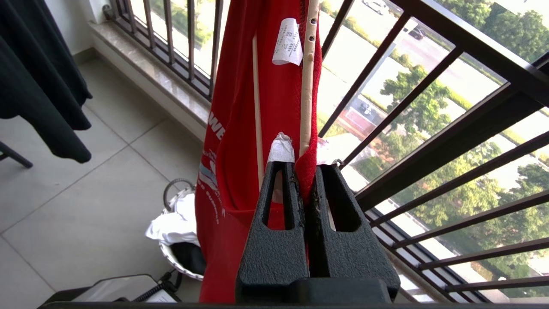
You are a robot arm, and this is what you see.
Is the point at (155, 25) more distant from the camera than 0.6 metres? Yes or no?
Yes
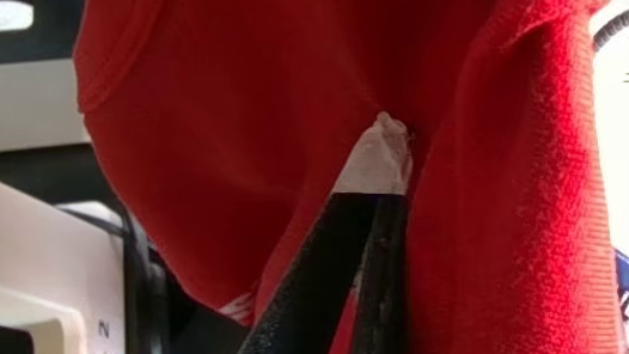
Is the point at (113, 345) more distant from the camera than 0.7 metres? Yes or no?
No
